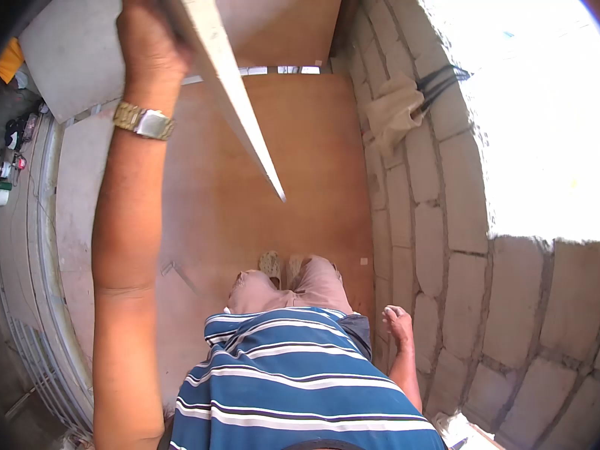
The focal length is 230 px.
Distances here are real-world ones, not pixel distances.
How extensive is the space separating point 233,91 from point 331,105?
1.348 meters

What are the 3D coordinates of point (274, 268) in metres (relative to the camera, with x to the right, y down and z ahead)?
(-0.143, 0.237, 1.260)

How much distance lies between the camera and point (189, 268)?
1.245 m

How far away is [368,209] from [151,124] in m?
1.369

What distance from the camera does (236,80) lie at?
0.188 m

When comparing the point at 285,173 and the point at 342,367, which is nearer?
the point at 342,367

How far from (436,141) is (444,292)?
1.964 ft

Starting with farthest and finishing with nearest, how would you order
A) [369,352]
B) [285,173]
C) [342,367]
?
[285,173] > [369,352] > [342,367]

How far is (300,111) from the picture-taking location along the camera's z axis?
4.422 ft

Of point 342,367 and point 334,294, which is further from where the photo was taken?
point 334,294

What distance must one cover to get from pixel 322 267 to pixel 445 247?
1.587 feet

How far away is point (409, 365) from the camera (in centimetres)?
43.3

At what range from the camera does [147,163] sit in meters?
0.168

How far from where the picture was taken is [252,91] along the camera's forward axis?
1.293 metres

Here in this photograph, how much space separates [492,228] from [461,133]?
13.35 inches

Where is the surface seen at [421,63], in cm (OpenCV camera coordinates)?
(51.2, -70.6, 71.2)

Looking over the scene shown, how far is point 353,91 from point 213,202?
1187 millimetres

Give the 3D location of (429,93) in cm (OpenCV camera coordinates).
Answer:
(49.7, -52.2, 68.7)

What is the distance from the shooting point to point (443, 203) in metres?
0.756

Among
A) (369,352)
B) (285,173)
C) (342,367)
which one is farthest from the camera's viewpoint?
(285,173)

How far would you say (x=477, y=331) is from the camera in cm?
54.7

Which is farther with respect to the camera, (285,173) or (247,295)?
(285,173)

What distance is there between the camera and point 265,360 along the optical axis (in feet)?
0.908
